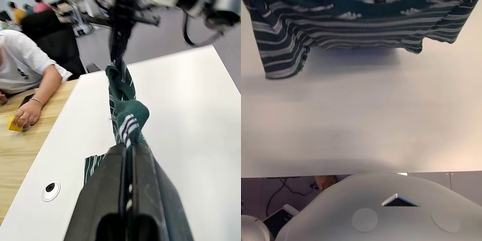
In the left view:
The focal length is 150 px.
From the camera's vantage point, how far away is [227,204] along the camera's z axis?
11.51 inches

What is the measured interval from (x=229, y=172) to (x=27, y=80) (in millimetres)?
1069

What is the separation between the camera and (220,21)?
0.27 meters

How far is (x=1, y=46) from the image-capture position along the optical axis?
82.9 centimetres

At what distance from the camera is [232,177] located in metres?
0.32

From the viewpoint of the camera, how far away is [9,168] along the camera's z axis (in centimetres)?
55.9

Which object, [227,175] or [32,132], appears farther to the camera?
[32,132]

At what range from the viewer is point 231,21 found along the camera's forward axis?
0.26 metres

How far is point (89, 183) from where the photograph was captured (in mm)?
62

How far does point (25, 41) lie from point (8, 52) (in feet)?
0.36

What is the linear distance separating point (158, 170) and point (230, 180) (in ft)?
1.16

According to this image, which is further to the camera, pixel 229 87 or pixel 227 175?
pixel 229 87

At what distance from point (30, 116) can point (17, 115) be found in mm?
47

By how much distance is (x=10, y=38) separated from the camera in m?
0.83

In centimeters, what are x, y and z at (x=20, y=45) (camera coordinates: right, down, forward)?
(-52.9, -39.3, 83.8)

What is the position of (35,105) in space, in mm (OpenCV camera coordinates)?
(-390, -70, 716)

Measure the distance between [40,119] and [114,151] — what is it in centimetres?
71.7

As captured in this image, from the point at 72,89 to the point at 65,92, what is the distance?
0.130 ft

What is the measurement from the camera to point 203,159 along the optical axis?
365mm

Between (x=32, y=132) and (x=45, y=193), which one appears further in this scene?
(x=32, y=132)

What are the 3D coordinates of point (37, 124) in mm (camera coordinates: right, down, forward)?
(-369, 18, 684)
